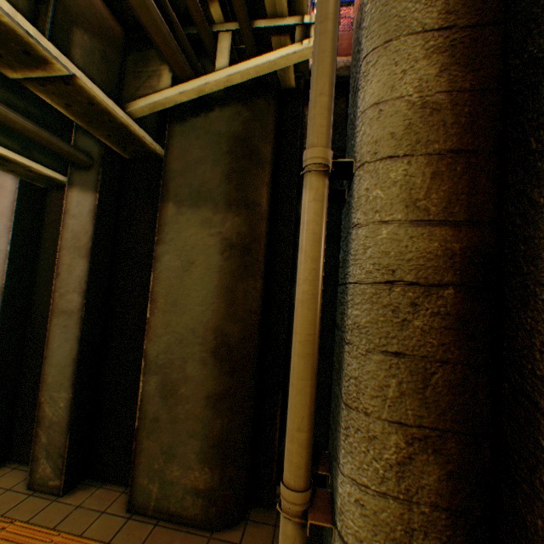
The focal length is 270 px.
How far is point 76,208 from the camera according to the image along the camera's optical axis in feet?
12.3

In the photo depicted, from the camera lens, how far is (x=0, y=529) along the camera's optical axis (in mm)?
2943

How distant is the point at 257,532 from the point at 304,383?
8.27 ft

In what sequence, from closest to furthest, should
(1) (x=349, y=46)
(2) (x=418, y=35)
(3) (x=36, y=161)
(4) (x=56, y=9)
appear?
(2) (x=418, y=35) < (4) (x=56, y=9) < (3) (x=36, y=161) < (1) (x=349, y=46)

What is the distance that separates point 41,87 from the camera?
2.67 meters

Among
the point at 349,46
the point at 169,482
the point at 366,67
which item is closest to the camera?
the point at 366,67

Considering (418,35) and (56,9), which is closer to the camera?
(418,35)

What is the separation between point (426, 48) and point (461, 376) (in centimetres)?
200

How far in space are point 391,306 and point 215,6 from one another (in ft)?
11.4

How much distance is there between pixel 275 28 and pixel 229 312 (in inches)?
126

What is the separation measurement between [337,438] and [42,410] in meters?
3.89

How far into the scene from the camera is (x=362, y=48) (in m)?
2.00

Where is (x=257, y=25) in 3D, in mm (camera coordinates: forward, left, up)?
(2965, 153, 2692)

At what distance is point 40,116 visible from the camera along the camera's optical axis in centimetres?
368

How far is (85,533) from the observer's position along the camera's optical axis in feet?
9.77

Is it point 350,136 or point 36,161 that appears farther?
point 36,161

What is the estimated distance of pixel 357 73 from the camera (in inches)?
87.4

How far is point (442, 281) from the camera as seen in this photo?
5.19 ft

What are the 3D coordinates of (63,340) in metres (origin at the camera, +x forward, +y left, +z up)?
(3.63, 2.78, -0.91)

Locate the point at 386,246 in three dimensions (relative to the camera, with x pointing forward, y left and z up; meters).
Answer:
(1.69, -0.71, 0.16)

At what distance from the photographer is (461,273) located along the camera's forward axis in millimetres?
1567

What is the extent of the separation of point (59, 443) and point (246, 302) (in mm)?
3063

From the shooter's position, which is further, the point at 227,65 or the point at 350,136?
the point at 227,65
